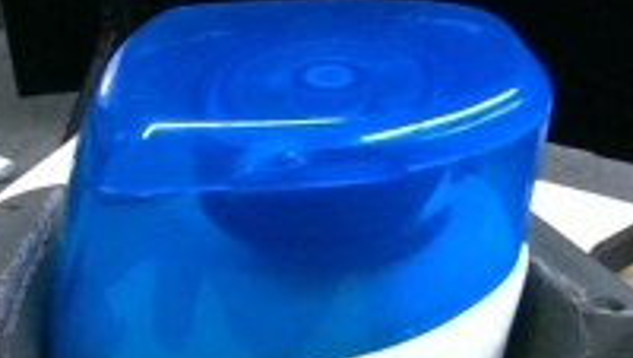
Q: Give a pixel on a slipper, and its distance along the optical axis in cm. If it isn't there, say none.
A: none
Q: Depth reading at the point at [333, 210]?
A: Approximately 6.4 centimetres
Q: Point to the blue cap, then give the depth in cm. If it isn't there, say none.
A: [305, 175], 6.3 centimetres
